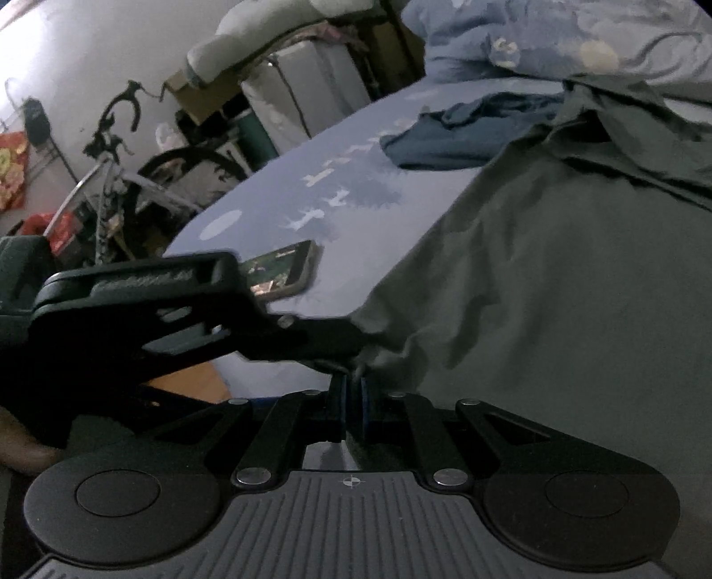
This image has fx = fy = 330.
the bicycle at (111, 178) depth from viewpoint (cm): 102.8
camera-to-surface at (242, 116) distance (cm): 131.8
farther from viewpoint the surface at (132, 189) vs the surface at (414, 306): surface at (132, 189)
larger camera distance the surface at (353, 329) or the surface at (252, 78): surface at (252, 78)
